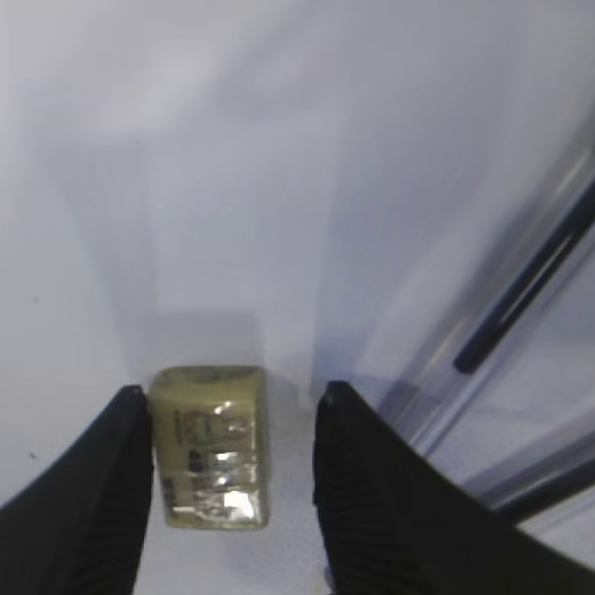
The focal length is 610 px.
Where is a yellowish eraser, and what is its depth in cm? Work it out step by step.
Position in the image: (208, 449)
Edges: (206, 366), (211, 530)
Size in pixels = sqrt((211 - 206)^2 + (530 - 366)^2) = 164 px
Physical size: about 3.3 cm
Distance = focal length * physical size / size in pixels = 610 * 3.3 / 164 = 12.3 cm
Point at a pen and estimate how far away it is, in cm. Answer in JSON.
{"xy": [536, 280], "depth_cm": 11.1}
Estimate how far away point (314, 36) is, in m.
0.101
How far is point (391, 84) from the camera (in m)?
0.102
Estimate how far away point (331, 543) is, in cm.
10.4
